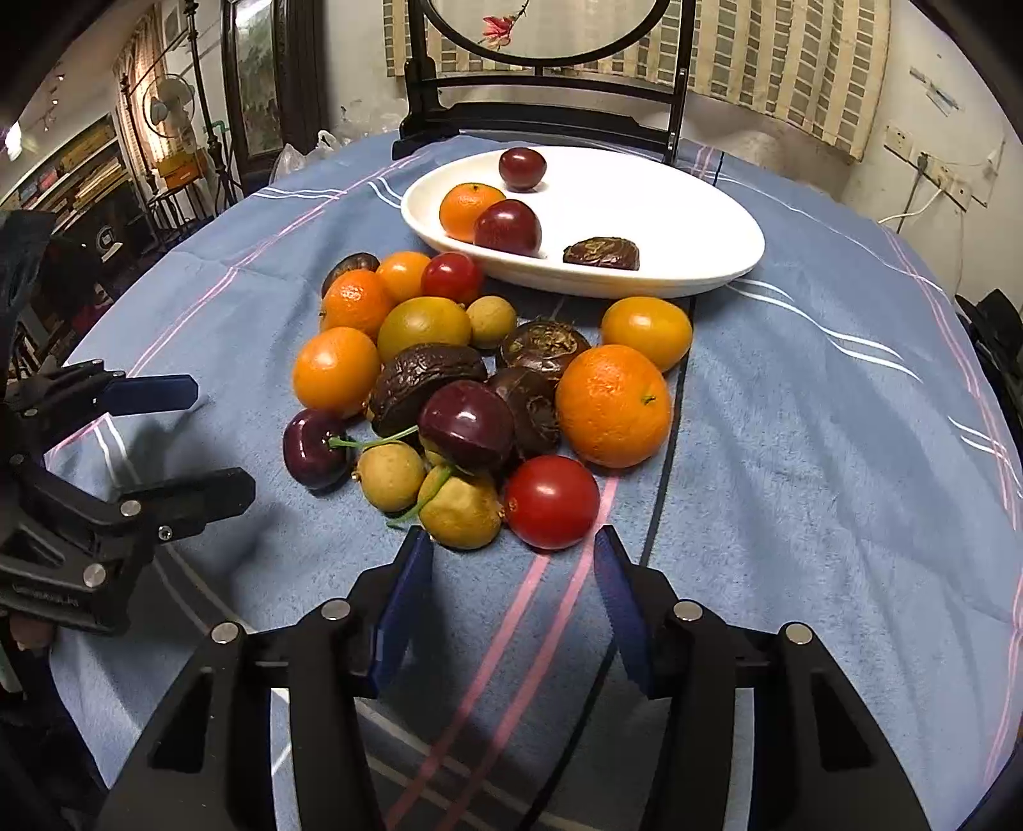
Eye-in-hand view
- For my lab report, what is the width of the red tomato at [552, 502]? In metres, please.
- Probably around 0.03 metres.
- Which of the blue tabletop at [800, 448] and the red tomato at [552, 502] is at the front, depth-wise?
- The red tomato is nearer.
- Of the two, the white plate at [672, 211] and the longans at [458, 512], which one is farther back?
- The white plate is more distant.
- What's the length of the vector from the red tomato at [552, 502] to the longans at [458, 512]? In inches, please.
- It's about 1 inch.
